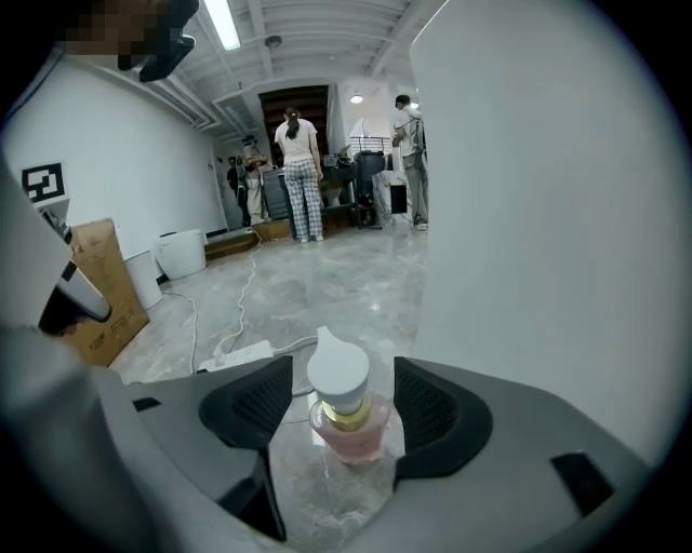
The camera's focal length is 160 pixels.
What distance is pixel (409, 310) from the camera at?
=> 51.5 centimetres
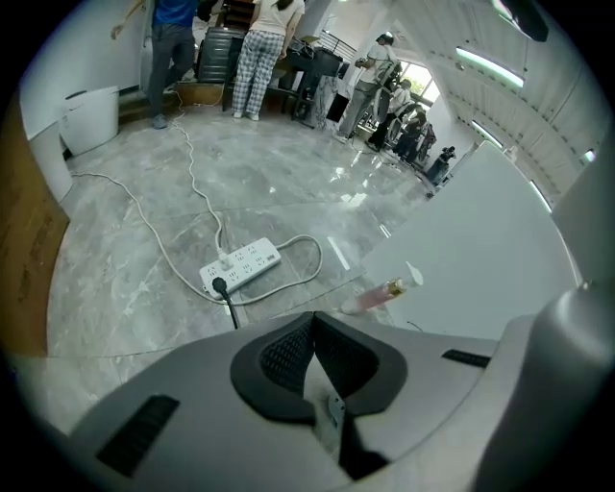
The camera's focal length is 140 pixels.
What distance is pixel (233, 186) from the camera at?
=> 56.1 centimetres
